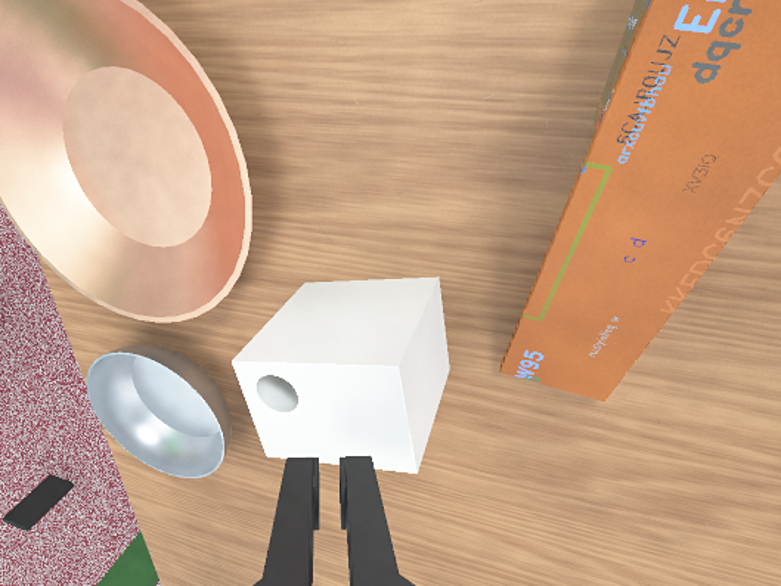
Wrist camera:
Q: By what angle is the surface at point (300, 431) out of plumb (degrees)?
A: 90°
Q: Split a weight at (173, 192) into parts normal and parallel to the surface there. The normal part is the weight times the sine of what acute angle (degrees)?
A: 90°
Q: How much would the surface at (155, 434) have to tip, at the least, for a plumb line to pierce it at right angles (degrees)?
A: 54°
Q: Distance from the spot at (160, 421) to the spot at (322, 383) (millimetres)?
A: 193 millimetres
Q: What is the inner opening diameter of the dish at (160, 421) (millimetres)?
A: 89 millimetres
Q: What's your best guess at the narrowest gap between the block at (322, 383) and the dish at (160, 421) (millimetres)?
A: 59 millimetres
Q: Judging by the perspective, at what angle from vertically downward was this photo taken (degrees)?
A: 31°
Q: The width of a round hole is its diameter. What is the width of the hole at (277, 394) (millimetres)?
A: 17 millimetres
